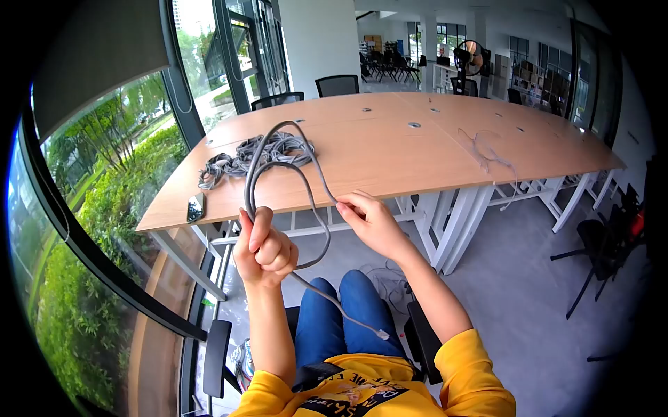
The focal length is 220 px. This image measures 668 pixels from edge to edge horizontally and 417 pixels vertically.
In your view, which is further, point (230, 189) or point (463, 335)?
point (230, 189)

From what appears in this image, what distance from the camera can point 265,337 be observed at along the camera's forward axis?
0.839ft

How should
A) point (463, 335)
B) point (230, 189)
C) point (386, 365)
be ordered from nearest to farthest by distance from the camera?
point (463, 335) → point (386, 365) → point (230, 189)

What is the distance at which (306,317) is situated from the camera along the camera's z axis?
578mm

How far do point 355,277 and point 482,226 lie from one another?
1300mm

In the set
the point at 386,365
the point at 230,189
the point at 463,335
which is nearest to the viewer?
the point at 463,335

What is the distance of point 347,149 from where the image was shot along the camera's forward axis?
2.721ft

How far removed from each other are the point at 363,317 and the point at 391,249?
0.380 m

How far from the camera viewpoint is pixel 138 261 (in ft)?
3.190

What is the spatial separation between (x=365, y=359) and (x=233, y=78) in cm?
269.0

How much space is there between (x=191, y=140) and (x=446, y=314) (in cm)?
157.5

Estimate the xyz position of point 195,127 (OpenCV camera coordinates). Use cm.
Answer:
(-94.8, -55.8, 116.3)

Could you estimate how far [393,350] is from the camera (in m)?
0.457

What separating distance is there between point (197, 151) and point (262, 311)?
1.215 m

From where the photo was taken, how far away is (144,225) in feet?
2.000

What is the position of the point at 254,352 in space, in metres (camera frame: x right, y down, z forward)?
(-0.126, 0.225, 0.262)

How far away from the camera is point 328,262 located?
47.57 inches

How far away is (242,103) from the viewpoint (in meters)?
2.142

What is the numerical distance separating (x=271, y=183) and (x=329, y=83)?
6.035ft

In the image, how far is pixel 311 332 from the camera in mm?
537

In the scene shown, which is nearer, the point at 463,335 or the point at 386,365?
the point at 463,335

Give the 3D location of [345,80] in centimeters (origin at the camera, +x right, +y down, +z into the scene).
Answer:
(11.4, -142.8, 207.6)
